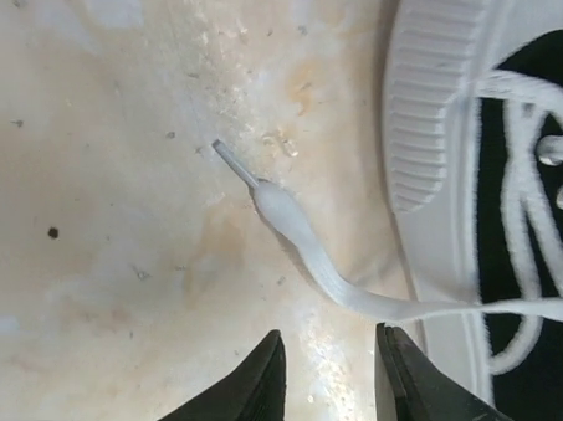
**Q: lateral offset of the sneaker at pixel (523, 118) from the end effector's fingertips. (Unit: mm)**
Approximately 53 millimeters right.

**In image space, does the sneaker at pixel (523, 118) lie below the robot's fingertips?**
No.

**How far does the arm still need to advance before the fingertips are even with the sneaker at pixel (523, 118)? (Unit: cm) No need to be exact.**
Roughly 5 centimeters.

